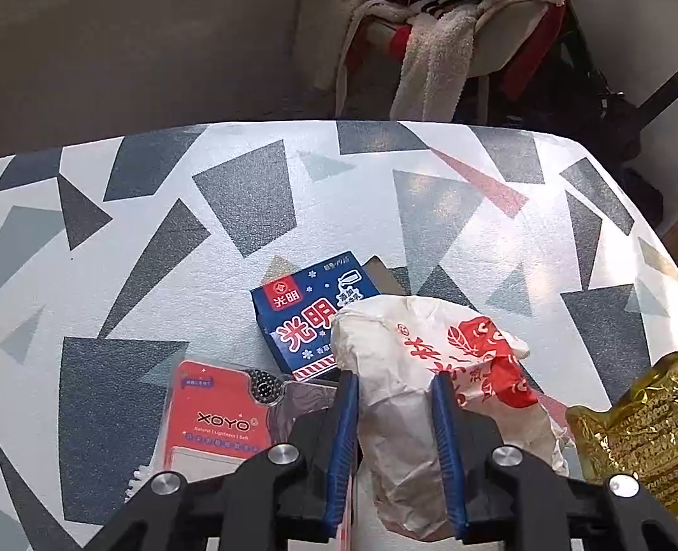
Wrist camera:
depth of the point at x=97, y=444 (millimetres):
228
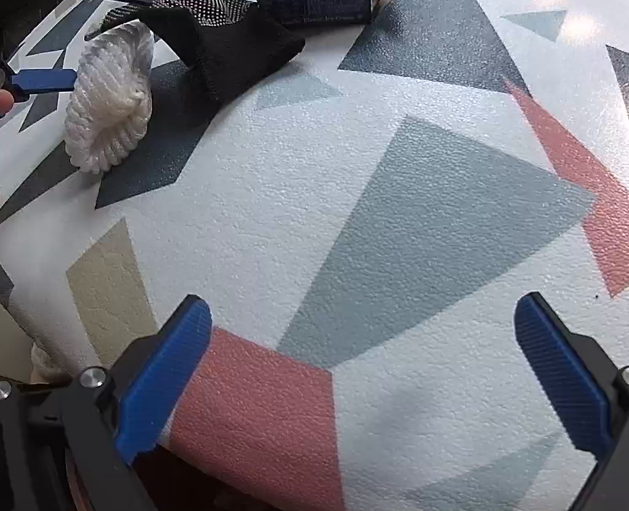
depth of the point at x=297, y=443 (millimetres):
135
